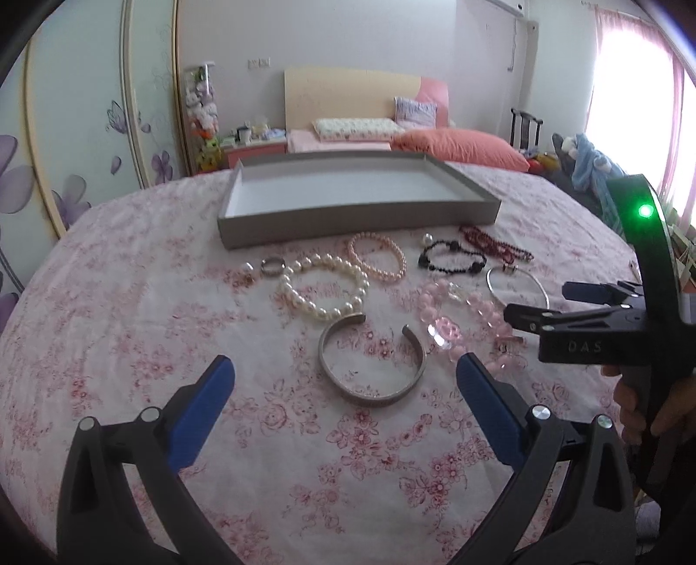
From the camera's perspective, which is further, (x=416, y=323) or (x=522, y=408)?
(x=416, y=323)

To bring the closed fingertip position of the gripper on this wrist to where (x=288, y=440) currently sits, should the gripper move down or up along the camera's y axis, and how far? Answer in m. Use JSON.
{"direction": "down", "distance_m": 0.049}

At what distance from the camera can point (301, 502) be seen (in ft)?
0.319

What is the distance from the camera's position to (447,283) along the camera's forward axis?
8.65 inches

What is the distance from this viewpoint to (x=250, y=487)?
0.328 feet

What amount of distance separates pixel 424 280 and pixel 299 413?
0.482 feet

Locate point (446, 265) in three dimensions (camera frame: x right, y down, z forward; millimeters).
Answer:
(93, -17, 238)

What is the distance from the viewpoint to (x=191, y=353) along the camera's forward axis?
0.157 meters

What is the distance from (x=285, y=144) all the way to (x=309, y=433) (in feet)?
6.460

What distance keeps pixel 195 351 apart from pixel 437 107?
8.695ft

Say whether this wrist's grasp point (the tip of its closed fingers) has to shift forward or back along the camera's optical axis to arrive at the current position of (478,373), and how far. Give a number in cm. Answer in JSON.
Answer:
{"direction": "back", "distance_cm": 4.2}

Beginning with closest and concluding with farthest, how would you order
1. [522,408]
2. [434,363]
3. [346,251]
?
[522,408] → [434,363] → [346,251]

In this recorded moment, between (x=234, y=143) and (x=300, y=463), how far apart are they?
6.810 ft

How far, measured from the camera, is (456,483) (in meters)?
0.103

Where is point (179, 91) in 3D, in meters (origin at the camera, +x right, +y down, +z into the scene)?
(-1.320, -1.514, 1.374)

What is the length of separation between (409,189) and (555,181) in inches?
83.76

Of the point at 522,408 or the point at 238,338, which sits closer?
the point at 522,408

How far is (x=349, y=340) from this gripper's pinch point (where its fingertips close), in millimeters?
43

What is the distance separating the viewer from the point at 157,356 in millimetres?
151

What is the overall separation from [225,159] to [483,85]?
2619 millimetres

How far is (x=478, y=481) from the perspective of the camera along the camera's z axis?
0.336ft

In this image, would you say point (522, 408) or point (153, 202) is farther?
point (153, 202)

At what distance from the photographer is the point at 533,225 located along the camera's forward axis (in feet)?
1.058

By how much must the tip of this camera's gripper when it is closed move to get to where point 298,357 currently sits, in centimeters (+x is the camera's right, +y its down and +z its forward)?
(-3.0, 1.2, 3.3)

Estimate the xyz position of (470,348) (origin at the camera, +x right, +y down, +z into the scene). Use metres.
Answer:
(0.087, 0.046, 0.170)

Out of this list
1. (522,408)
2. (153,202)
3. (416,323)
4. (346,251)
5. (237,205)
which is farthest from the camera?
(153,202)

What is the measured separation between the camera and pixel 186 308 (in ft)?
0.608
